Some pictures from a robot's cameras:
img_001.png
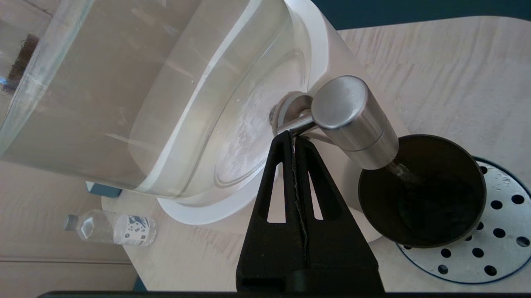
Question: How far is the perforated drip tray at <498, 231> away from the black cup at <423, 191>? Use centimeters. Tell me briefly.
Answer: Somewhere around 10.7 cm.

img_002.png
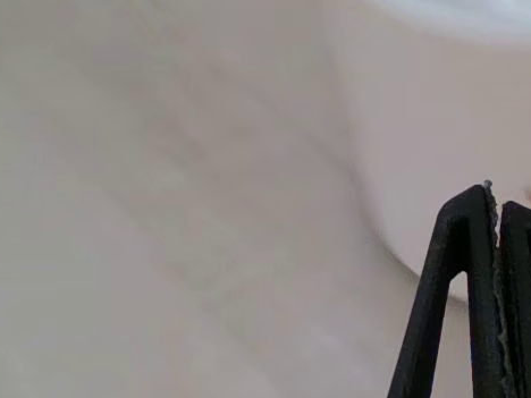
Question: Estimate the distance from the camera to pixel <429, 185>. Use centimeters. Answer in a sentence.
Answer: Pixel <429, 185> sits about 36.3 cm away.

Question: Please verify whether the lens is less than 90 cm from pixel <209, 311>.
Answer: yes

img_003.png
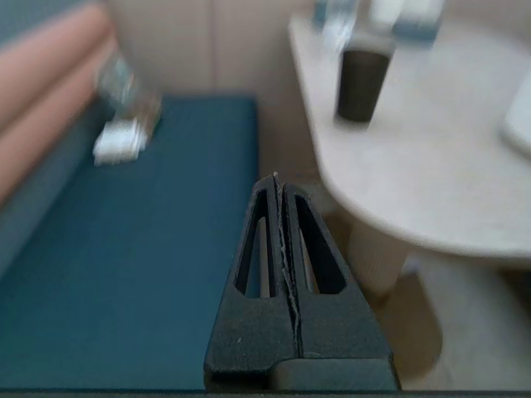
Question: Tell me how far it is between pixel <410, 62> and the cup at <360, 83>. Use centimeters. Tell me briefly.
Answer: 38.0 cm

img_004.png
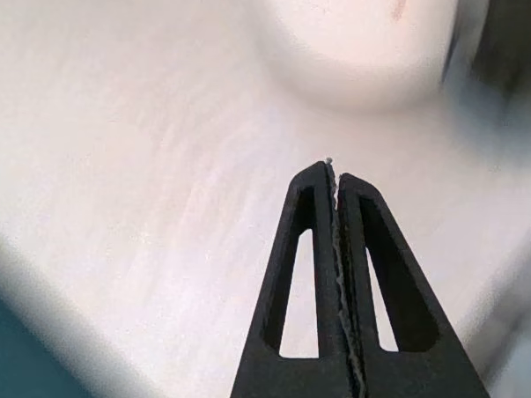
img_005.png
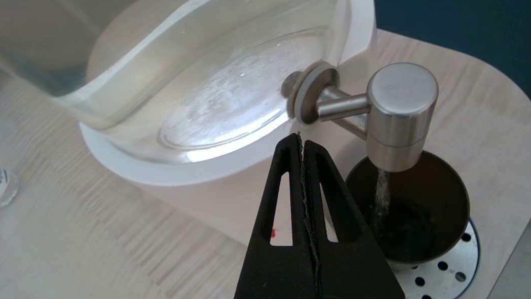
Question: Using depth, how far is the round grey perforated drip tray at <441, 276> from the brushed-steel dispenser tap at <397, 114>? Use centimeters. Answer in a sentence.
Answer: It's about 22.1 cm.

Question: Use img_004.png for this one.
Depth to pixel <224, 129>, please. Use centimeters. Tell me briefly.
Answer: Around 50.7 cm.

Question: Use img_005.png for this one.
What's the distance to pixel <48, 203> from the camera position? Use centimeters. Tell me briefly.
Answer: About 53.0 cm from the camera.

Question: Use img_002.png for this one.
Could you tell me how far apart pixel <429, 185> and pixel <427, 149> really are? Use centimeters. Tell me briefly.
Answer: Around 3.0 cm, point to point.

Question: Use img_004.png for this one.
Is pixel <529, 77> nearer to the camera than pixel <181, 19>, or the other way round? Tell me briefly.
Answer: Should be pixel <529, 77>.

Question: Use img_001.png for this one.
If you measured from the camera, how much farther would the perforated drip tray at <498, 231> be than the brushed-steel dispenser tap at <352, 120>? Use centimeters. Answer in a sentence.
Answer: Depth difference is 12.6 cm.

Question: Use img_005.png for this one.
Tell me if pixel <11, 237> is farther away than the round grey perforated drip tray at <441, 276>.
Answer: yes

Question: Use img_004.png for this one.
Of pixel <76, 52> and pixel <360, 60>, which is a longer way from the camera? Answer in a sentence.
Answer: It's pixel <76, 52>.

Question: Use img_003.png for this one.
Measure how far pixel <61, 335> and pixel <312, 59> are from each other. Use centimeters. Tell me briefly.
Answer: Roughly 74.7 cm in a straight line.

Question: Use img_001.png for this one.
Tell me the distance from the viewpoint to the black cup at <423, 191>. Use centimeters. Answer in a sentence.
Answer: It's 18.1 cm away.

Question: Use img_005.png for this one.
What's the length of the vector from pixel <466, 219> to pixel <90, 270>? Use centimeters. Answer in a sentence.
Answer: They're about 45.7 cm apart.

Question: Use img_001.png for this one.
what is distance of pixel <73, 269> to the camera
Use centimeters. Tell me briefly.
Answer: Roughly 103.9 cm.

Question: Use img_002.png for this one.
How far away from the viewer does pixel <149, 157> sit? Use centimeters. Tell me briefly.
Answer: 57.7 cm, roughly.

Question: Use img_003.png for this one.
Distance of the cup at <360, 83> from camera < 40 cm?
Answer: no

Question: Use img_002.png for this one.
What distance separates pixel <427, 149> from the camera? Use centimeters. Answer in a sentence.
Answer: I'd estimate 33.9 cm.

